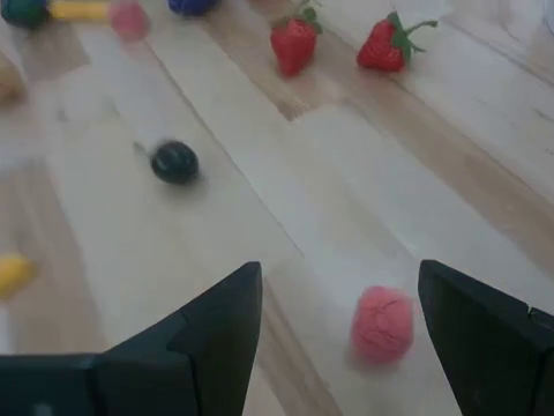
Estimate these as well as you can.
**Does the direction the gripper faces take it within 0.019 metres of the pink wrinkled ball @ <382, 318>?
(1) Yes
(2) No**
2

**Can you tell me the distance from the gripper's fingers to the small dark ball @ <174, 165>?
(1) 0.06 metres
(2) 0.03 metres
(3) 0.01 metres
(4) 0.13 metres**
4

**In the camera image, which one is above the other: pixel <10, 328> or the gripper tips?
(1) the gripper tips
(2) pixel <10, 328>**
1

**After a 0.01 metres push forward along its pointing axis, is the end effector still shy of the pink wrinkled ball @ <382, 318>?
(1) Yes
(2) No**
1

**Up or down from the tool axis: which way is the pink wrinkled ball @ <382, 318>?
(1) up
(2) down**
2

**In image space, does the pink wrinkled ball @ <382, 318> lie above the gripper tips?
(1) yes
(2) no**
2

